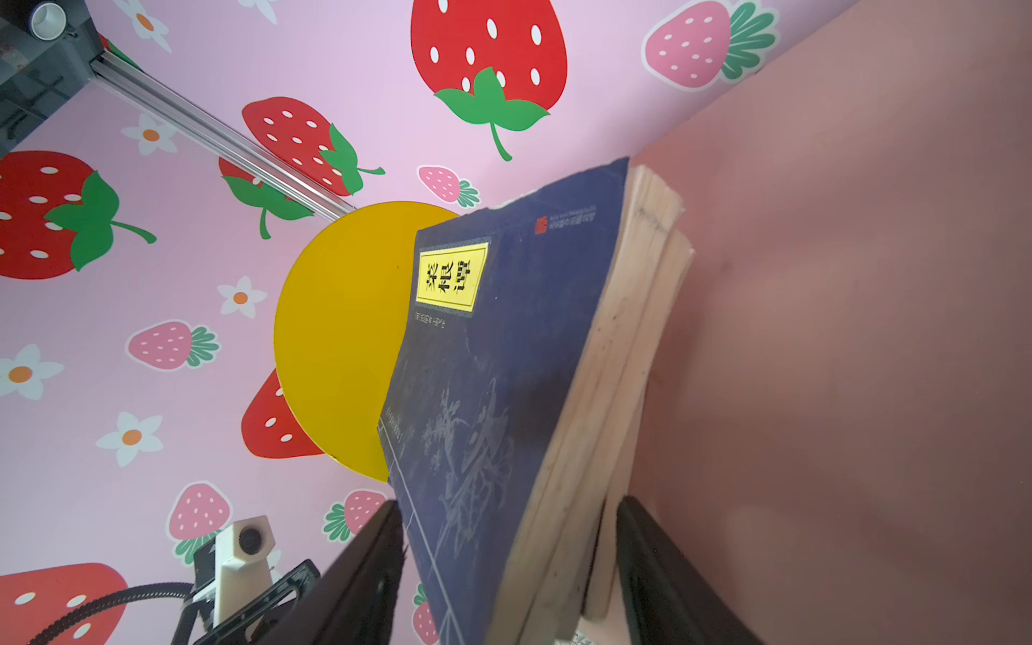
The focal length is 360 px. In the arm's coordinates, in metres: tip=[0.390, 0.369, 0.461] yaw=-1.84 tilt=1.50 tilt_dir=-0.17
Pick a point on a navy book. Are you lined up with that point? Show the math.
Navy book: pixel (510, 267)
Going straight down, the gripper lands at: (506, 521)
Error right in the image ≈ 0.029 m
Error up in the image ≈ 0.069 m
Image right, in the arm's axes = (cos(yaw), sin(yaw)) = (cos(-1.84), sin(-1.84)) = (-0.266, -0.964)
Image up, in the arm's axes = (-sin(yaw), cos(yaw)) = (0.964, -0.266)
Move = error right · image right + error up · image up = 0.029 · (-0.266, -0.964) + 0.069 · (0.964, -0.266) = (0.059, -0.046) m
New position = tip + move = (0.390, 0.369) + (0.059, -0.046) = (0.449, 0.323) m
Length of the move = √(0.059² + (-0.046)²) = 0.075 m
Lined up (within 0.02 m)? 0.075 ≥ 0.02, so no
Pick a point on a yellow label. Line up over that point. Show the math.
Yellow label: pixel (449, 267)
Going straight down, the gripper lands at: (506, 521)
Error right in the image ≈ -0.012 m
Error up in the image ≈ 0.123 m
Image right, in the arm's axes = (cos(yaw), sin(yaw)) = (cos(-1.84), sin(-1.84)) = (-0.266, -0.964)
Image up, in the arm's axes = (-sin(yaw), cos(yaw)) = (0.964, -0.266)
Move = error right · image right + error up · image up = -0.012 · (-0.266, -0.964) + 0.123 · (0.964, -0.266) = (0.122, -0.021) m
New position = tip + move = (0.390, 0.369) + (0.122, -0.021) = (0.512, 0.348) m
Length of the move = √(0.122² + (-0.021)²) = 0.124 m
Lined up to begin with (within 0.02 m)? 0.124 ≥ 0.02, so no
